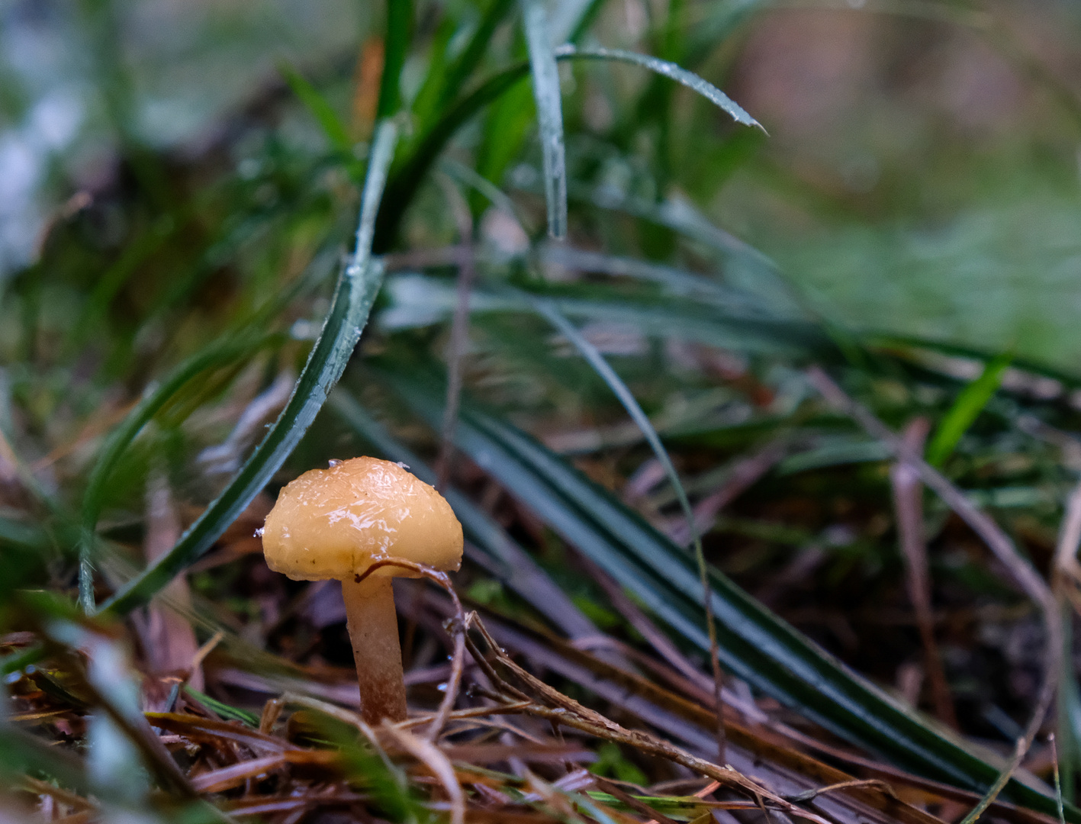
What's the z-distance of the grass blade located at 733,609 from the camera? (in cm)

Maybe 16 cm.

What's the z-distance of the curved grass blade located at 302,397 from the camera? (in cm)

Maybe 13 cm.

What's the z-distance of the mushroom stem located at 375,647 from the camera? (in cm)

Maybe 13 cm.

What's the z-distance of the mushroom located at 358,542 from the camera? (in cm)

Maybe 11 cm.

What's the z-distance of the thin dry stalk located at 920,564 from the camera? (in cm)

Maybe 18 cm.

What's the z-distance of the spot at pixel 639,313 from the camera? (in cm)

Maybe 20 cm.

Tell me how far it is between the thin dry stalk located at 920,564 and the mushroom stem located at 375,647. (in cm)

They're about 12 cm apart.

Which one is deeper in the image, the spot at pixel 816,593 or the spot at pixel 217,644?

I'd go with the spot at pixel 816,593.

